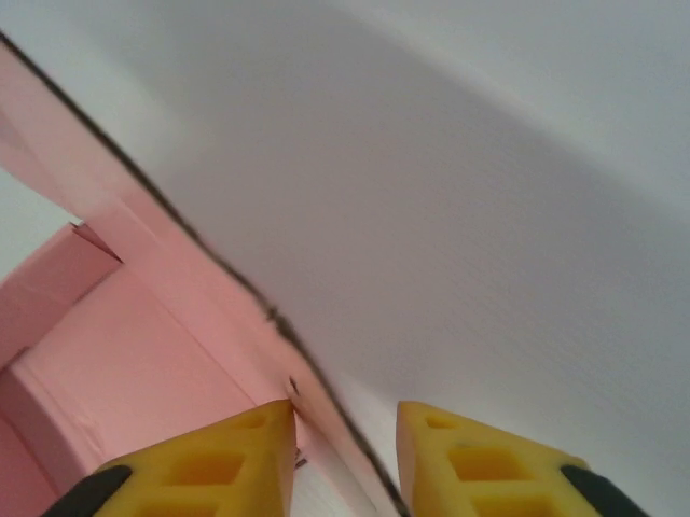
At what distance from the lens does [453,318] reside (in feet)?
0.67

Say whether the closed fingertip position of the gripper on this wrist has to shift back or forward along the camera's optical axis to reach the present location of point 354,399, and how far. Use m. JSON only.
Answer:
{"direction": "forward", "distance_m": 0.104}

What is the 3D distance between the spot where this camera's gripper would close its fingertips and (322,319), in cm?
11.8

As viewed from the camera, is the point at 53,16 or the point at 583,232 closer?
the point at 583,232

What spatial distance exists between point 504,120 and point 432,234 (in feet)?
0.26

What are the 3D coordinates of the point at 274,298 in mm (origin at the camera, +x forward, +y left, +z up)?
(217, 37, -21)

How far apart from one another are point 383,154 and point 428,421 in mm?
180

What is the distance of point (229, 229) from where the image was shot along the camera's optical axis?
0.765 ft

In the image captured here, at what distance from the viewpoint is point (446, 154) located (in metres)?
0.23

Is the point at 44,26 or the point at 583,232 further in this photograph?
the point at 44,26

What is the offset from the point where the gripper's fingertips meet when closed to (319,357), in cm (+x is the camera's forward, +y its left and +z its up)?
(11.2, 1.4, -1.3)

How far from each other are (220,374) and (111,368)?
0.06 m

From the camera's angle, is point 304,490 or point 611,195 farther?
point 611,195

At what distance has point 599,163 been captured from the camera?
0.22 metres

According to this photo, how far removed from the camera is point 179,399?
207mm

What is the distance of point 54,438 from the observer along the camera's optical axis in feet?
0.69

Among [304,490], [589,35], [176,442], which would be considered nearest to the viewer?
[176,442]

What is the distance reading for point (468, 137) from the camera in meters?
0.23

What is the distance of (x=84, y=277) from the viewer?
22.5 cm

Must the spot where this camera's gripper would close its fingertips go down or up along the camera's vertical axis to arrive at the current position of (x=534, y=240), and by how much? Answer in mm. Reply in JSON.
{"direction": "up", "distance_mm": 44}

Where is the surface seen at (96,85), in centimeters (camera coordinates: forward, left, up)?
(28.0, 16.8, 11.6)

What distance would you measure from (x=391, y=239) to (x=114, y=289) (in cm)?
15.4

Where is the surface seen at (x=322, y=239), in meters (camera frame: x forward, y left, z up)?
(0.224, 0.013, 0.010)

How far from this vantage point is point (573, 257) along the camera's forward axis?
0.673ft

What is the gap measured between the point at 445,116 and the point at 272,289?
137mm

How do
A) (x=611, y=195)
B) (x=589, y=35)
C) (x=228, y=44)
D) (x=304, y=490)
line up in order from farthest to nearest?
(x=228, y=44)
(x=589, y=35)
(x=611, y=195)
(x=304, y=490)

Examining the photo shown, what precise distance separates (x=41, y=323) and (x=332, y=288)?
0.16 metres
